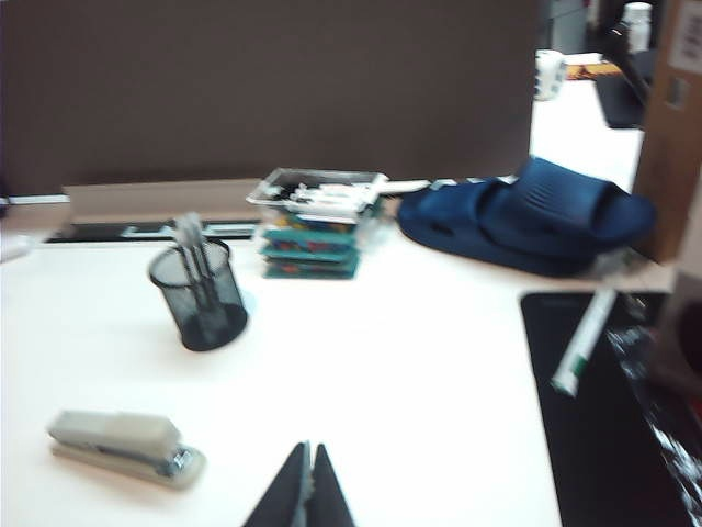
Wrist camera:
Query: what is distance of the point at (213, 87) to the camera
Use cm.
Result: 76.0 cm
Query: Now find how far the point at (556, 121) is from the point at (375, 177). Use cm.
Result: 49.6 cm
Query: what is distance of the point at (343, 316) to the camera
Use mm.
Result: 594 mm
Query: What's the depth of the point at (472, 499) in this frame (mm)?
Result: 400 mm
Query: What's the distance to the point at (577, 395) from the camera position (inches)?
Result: 18.2 in
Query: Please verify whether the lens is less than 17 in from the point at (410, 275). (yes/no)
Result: No
